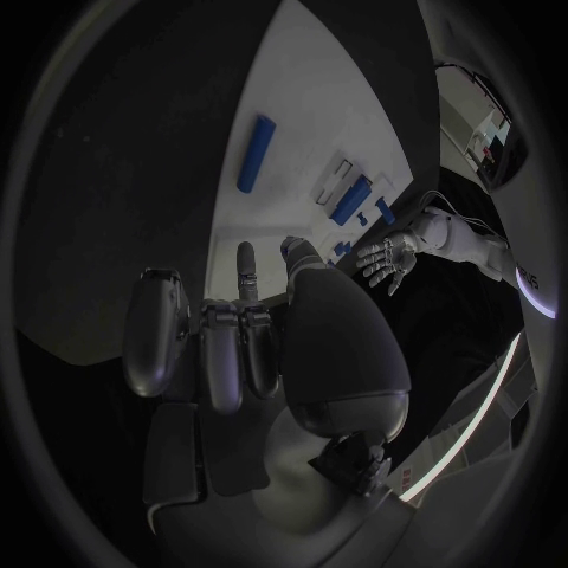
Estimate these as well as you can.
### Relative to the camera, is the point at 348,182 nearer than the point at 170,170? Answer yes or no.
No

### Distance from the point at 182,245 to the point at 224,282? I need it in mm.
About 94mm

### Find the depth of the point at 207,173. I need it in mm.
About 111mm

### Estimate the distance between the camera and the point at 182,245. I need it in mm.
About 153mm

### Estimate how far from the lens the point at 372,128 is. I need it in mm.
About 132mm

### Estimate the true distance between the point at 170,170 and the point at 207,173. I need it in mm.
About 30mm

